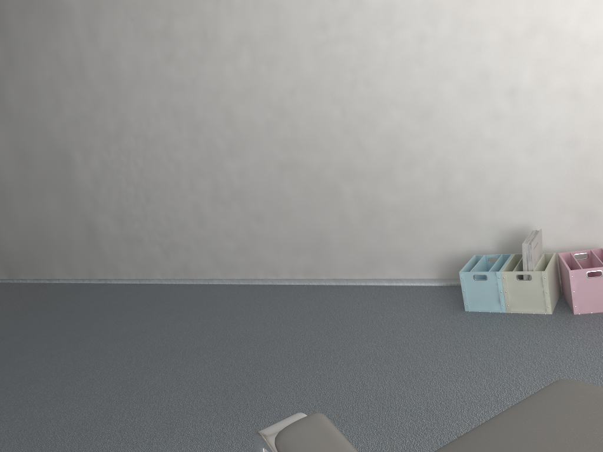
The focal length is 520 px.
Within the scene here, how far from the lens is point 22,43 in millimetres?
4338

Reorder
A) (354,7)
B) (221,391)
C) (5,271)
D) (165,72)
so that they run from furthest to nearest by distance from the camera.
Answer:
(5,271) > (165,72) > (354,7) > (221,391)

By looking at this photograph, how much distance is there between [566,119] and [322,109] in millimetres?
1242

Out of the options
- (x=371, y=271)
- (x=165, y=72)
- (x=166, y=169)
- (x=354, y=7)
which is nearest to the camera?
(x=354, y=7)

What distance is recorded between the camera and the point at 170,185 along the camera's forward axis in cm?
382

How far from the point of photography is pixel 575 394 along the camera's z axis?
2.47 ft

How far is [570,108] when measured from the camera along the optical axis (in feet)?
7.41

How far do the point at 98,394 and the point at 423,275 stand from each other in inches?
68.8

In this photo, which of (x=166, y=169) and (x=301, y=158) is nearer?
(x=301, y=158)

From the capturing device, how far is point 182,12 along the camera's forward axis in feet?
10.8

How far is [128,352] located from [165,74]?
6.07 feet

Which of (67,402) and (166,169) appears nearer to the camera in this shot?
(67,402)

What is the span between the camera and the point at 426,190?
2731 mm

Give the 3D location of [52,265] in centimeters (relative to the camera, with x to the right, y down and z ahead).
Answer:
(-242, 38, 508)

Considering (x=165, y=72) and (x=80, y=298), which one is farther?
(x=80, y=298)

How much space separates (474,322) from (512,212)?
0.60 m

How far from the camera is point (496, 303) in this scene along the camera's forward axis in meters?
2.33

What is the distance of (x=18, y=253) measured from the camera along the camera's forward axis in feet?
17.7

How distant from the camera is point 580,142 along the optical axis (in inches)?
89.6

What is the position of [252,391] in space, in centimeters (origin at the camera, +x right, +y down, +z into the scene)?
(-20, 67, 211)

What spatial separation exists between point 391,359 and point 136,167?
8.69 feet

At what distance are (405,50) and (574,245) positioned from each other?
1225 millimetres

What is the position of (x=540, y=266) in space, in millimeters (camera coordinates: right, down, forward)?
(1053, 178, 2303)
